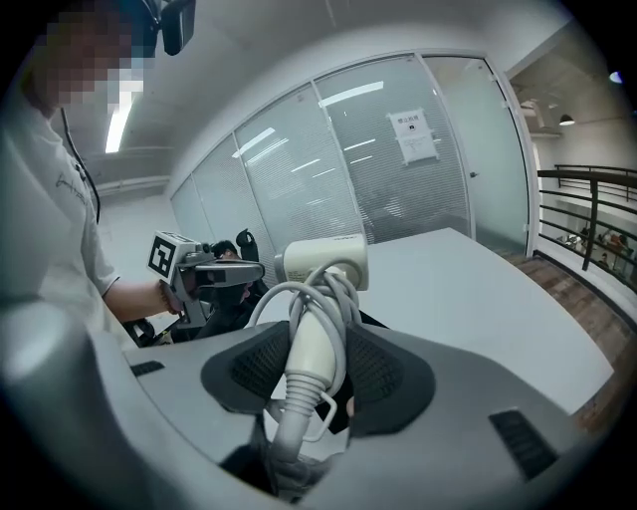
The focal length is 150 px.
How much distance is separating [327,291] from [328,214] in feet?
4.35

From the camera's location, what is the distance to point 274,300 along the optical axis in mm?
636

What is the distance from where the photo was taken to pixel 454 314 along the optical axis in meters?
0.27

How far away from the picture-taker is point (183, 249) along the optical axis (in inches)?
7.34

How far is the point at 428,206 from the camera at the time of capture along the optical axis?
1.08 meters

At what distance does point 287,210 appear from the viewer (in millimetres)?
1491

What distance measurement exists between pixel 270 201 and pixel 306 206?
415 millimetres

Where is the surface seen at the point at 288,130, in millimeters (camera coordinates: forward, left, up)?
(1197, 298, 1142)

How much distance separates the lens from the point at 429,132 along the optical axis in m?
0.86

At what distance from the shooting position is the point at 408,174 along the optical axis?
3.429 ft

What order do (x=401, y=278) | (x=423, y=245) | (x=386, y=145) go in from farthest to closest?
(x=386, y=145) > (x=423, y=245) > (x=401, y=278)

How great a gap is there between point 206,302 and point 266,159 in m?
1.58

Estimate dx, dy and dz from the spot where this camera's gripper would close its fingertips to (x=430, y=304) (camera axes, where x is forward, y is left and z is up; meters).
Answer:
(0.228, -0.299, -0.086)

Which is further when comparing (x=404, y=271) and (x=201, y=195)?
(x=201, y=195)

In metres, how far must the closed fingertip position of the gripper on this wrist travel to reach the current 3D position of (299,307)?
0.02

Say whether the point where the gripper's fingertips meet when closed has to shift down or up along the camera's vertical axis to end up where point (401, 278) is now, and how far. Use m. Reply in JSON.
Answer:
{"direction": "down", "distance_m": 0.042}

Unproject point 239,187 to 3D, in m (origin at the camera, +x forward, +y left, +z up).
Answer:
(1.570, 0.935, 0.743)

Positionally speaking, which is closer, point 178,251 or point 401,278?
point 178,251

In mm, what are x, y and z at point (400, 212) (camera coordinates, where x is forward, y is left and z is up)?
(1174, -687, 329)

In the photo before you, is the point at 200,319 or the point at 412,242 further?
the point at 412,242

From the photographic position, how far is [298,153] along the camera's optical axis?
49.41 inches

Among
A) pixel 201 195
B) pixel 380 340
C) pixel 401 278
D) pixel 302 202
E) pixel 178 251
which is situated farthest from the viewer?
pixel 201 195

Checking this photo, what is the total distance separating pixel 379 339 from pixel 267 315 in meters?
0.56

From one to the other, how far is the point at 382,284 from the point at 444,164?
1209mm

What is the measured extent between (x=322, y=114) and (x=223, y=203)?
1555 mm

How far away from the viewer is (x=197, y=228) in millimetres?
2069

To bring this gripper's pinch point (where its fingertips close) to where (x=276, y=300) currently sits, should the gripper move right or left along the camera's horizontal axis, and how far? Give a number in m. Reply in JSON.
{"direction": "left", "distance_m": 0.183}
